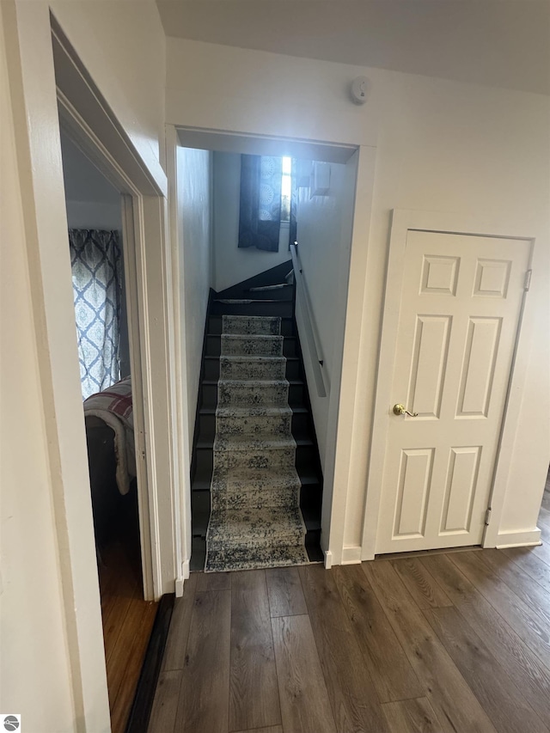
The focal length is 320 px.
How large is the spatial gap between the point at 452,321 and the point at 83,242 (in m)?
3.15

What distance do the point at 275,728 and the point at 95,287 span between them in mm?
3246

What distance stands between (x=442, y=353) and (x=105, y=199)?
311 cm

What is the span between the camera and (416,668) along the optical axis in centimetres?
142

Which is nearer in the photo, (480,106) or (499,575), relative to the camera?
(480,106)

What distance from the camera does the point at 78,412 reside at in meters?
0.59

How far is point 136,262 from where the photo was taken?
1.37 metres

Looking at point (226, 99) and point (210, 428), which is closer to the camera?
point (226, 99)

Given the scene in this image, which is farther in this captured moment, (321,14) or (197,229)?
(197,229)

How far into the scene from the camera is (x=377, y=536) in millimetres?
1999

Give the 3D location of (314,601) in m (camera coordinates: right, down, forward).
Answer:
(0.21, 1.24, 1.71)

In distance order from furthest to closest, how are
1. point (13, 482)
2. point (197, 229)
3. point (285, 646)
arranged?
point (197, 229) > point (285, 646) > point (13, 482)

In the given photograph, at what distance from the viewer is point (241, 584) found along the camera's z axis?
179 centimetres

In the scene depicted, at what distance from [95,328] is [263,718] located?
2984mm

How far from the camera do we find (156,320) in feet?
4.71

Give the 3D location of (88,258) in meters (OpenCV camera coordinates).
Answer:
(-1.74, -1.01, 3.02)

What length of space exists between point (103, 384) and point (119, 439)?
5.18 ft

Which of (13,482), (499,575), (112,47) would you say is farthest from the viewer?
(499,575)

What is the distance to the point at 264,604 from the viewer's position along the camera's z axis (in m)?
1.69

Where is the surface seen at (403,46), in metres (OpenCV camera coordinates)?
(0.55, -1.37, 1.38)

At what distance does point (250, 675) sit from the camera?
4.47 feet

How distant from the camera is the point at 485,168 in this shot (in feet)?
5.50

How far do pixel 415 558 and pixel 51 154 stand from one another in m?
2.49
